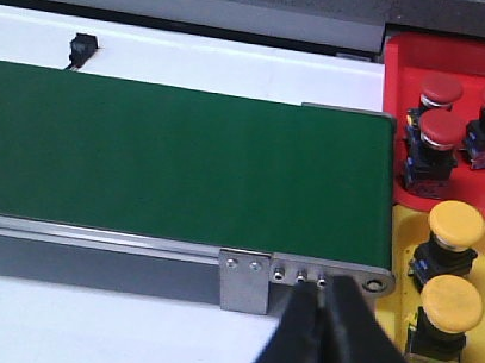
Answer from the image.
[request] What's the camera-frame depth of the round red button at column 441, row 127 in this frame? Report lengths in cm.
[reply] 45.9
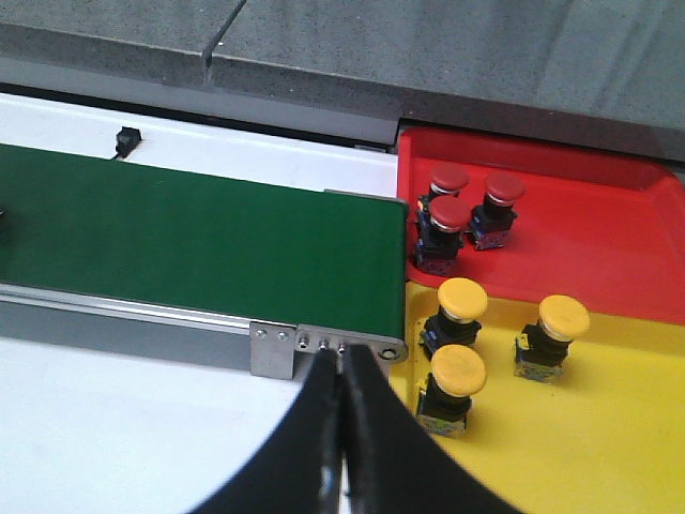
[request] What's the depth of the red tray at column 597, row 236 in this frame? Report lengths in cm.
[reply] 57.1
